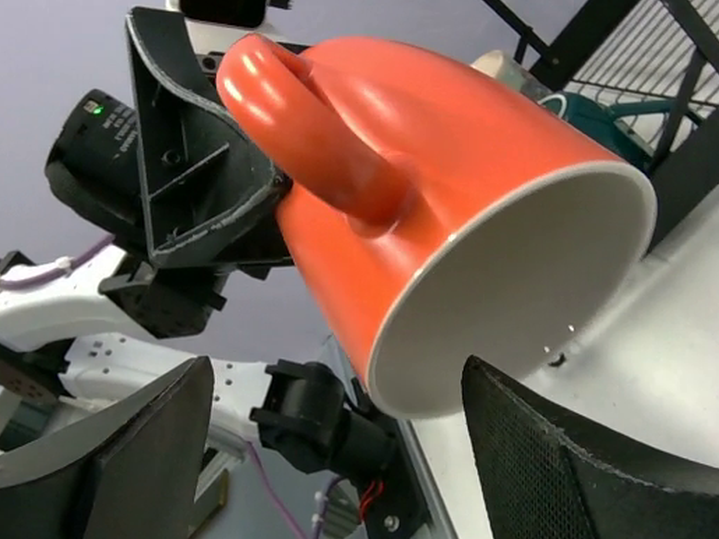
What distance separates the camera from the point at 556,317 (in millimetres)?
159

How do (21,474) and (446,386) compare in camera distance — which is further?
(446,386)

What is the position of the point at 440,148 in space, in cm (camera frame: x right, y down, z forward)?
(1.6, -2.4, 11.2)

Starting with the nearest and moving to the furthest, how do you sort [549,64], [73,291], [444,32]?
[73,291] < [549,64] < [444,32]

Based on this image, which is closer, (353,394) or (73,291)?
(73,291)

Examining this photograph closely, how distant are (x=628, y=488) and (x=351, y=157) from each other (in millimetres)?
67

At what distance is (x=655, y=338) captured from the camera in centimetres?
39.7

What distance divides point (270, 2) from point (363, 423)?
1.291ft

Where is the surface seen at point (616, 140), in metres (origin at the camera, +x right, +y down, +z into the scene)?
(0.181, -0.091, 0.396)

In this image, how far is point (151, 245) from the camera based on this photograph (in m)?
0.195

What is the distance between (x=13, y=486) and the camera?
0.191ft

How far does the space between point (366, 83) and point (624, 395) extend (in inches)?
13.70

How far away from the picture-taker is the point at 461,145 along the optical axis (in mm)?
112

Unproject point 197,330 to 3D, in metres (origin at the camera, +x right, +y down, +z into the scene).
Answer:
(-0.110, 0.041, 0.367)

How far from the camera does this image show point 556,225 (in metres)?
0.143

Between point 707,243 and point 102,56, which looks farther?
point 102,56

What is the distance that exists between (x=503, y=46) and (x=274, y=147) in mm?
681

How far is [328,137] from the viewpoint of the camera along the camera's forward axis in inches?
3.82

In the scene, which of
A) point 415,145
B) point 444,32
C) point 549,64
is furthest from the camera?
point 444,32

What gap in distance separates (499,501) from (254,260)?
0.464 feet

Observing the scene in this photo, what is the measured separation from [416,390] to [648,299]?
338 millimetres

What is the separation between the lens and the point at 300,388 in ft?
1.642

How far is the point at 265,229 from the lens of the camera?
0.717 ft
